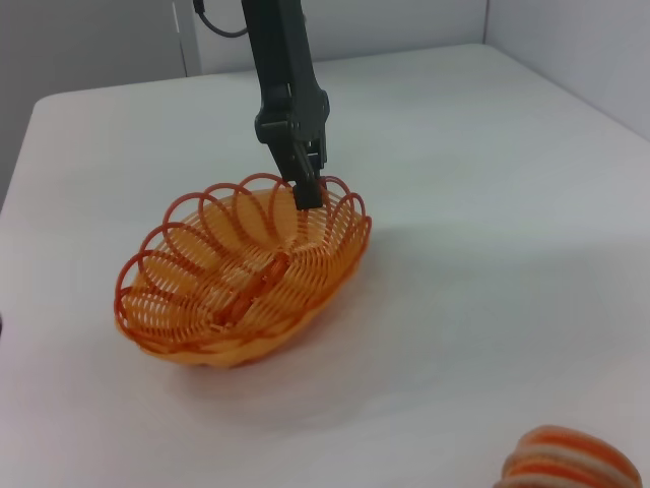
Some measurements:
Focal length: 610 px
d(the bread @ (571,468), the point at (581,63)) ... 511 millimeters
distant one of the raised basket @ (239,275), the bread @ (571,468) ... the raised basket
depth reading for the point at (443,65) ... 779 millimeters
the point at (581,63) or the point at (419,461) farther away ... the point at (581,63)
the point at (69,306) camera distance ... 408 millimeters
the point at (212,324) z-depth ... 375 millimeters
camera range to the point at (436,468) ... 297 millimeters
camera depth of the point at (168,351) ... 331 millimeters
